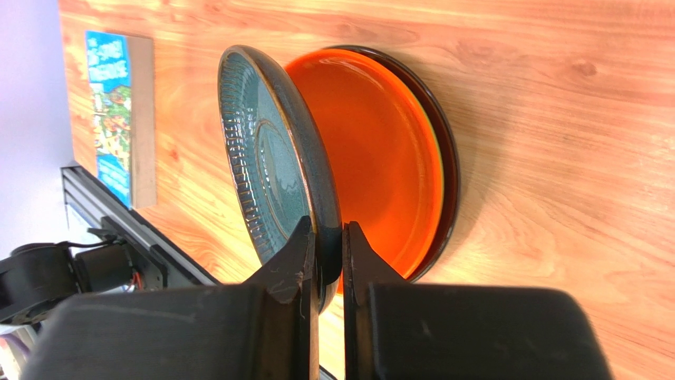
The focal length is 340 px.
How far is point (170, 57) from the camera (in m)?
0.352
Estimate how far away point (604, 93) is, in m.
0.144
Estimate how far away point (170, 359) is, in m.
0.030
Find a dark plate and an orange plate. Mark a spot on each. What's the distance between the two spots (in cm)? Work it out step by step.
Dark plate: pixel (452, 170), depth ≈ 16.8 cm
Orange plate: pixel (373, 150), depth ≈ 19.0 cm
Offset in the image plane ≈ 3.9 cm
Depth offset = 19.0 - 16.8 = 2.2 cm
Distance = √(offset in the image plane² + depth offset²) = √(3.9² + 2.2²) = 4.5 cm
